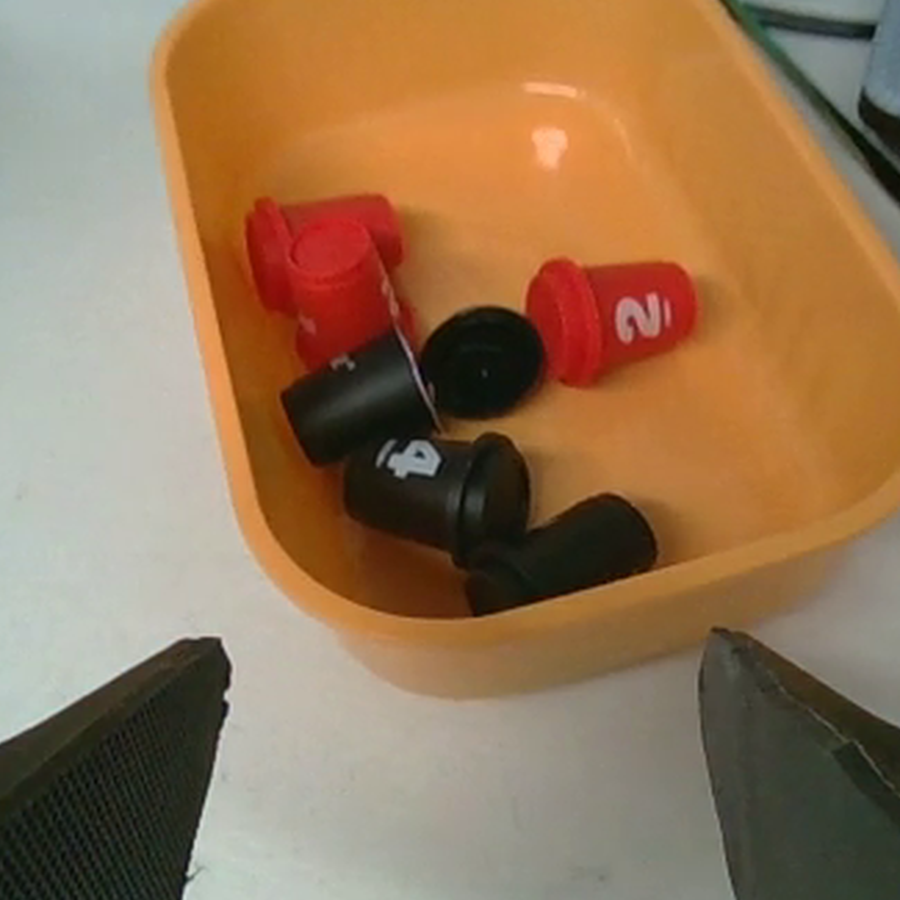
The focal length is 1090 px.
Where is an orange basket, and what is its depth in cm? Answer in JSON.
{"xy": [530, 73], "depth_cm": 37.8}
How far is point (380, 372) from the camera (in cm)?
29.3
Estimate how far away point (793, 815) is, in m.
0.108
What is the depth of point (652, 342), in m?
0.309
